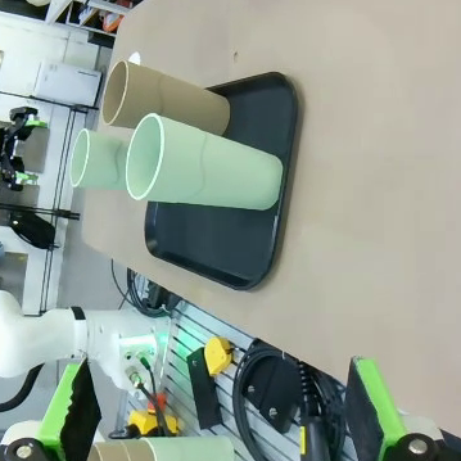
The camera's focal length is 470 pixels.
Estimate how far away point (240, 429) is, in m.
0.74
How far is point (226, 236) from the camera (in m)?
0.60
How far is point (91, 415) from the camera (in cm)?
13.3
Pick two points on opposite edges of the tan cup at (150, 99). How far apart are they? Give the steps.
Actual size ≈ 16.9 cm
Endpoints: (106, 90), (229, 115)
Size in the image = √((229 - 106)² + (115 - 90)²) = 126 px
